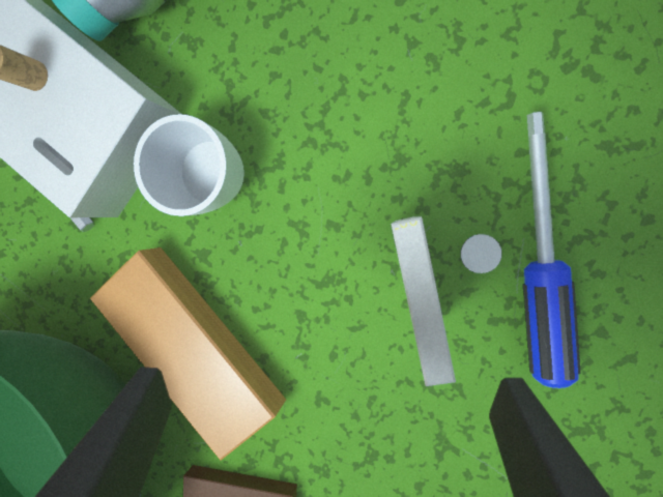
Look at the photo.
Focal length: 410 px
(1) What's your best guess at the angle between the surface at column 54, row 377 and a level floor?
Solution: Approx. 86°
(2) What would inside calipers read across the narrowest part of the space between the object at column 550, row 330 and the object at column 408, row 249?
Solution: Approx. 42 mm
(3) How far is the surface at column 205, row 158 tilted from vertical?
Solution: Approx. 90°
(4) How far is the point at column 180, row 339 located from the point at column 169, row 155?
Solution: Approx. 99 mm
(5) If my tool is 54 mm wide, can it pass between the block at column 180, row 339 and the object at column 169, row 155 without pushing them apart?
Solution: No
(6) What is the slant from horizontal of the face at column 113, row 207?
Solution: Approx. 90°
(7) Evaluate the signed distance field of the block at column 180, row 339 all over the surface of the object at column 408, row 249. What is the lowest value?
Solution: Approx. 86 mm
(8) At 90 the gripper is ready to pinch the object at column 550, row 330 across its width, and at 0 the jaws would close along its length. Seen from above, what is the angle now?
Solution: Approx. 82°
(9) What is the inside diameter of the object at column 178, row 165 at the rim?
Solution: Approx. 43 mm
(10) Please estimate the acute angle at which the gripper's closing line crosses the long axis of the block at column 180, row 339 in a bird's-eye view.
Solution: Approx. 47°
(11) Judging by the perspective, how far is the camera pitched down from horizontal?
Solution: Approx. 79°
